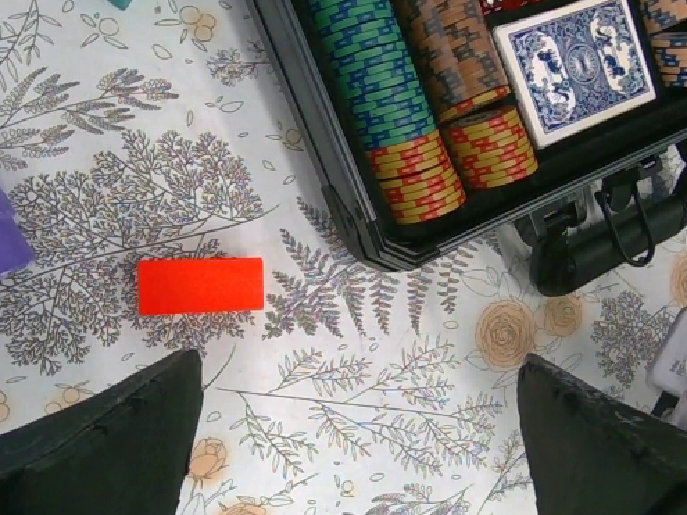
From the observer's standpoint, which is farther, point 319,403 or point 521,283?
point 521,283

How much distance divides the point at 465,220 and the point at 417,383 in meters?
0.094

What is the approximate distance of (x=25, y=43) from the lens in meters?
0.263

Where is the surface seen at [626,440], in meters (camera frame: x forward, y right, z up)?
(0.086, 0.042, -0.027)

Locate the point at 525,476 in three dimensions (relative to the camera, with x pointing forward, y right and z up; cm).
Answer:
(33.4, 10.5, -12.7)

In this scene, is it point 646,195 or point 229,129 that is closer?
point 229,129

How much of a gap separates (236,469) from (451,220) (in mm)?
157

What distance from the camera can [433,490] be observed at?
1.035 feet

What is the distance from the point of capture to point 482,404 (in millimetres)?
327

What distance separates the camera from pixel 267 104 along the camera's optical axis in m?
0.295

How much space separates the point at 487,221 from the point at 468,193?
2.0 cm

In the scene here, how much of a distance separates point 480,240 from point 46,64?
0.227 metres

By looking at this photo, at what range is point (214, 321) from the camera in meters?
0.283

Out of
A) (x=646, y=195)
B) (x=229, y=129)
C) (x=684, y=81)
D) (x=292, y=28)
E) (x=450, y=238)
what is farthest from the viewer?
(x=646, y=195)

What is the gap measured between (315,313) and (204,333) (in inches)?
2.16

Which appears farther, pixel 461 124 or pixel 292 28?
pixel 461 124

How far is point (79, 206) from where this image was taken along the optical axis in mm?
267

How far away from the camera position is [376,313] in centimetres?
30.9

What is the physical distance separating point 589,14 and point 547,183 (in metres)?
0.106

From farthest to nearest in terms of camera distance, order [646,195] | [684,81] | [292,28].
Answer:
[646,195], [684,81], [292,28]

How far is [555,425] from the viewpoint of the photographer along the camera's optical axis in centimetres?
11.5

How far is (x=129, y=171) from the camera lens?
0.899 feet

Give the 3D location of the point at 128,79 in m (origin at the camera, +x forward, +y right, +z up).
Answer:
(0.276, -0.097, 0.080)
